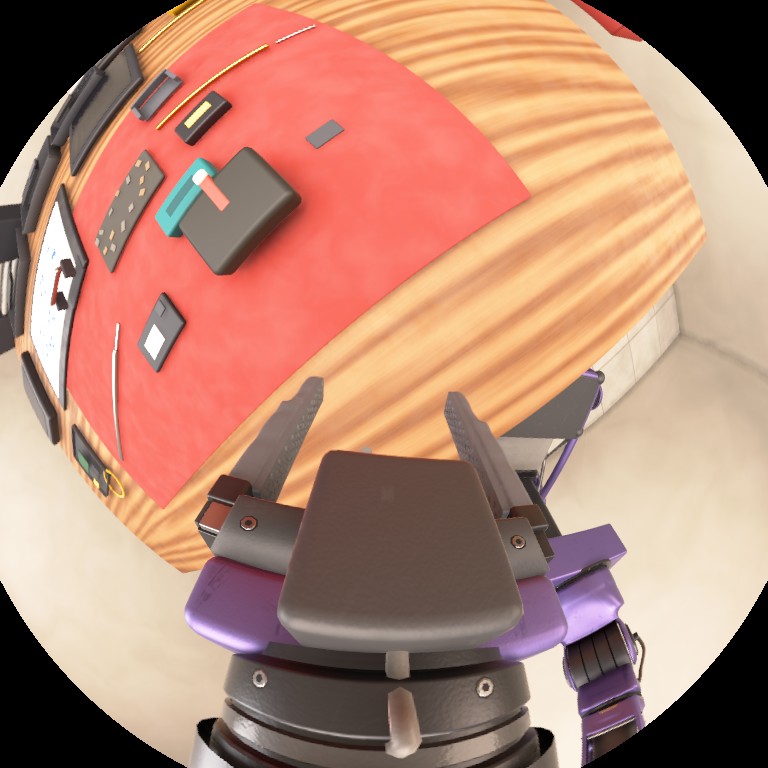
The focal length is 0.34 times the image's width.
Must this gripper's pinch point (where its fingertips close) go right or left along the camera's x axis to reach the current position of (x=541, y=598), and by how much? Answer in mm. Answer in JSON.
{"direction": "right", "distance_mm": 34}

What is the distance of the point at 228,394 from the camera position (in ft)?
0.99

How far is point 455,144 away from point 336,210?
15.0 centimetres

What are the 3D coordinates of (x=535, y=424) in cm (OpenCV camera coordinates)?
(33.9, 9.1, 51.0)

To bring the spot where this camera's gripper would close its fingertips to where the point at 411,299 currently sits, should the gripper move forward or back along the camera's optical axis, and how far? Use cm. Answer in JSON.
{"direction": "forward", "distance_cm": 9.4}

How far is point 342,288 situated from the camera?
0.827ft

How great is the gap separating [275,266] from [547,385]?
36.2 cm

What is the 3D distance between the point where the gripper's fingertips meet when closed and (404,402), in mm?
145

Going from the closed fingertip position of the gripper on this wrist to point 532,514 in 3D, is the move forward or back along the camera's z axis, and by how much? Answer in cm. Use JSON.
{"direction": "back", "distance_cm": 9.8}

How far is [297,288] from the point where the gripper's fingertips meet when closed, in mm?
165

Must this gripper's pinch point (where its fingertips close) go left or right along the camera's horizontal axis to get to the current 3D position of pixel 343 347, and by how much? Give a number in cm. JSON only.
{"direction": "left", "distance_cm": 4.6}

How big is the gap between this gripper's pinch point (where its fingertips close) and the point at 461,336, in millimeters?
151

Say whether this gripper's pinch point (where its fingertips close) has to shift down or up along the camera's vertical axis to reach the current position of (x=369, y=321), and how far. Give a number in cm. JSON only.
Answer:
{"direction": "up", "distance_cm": 7.5}

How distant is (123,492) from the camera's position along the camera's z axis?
16.91 inches

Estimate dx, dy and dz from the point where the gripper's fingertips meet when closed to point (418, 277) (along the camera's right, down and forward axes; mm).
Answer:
(35, -118, 85)

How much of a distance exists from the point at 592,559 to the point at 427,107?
0.66m

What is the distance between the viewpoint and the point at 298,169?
0.20 meters

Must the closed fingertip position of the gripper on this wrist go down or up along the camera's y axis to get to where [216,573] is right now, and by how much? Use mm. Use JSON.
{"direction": "down", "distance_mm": 31}

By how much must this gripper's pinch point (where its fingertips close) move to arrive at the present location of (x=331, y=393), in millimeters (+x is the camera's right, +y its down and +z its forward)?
(-64, 4, 139)

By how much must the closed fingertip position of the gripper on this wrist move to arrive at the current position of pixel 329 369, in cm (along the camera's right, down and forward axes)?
(-6.4, -2.4, 12.7)
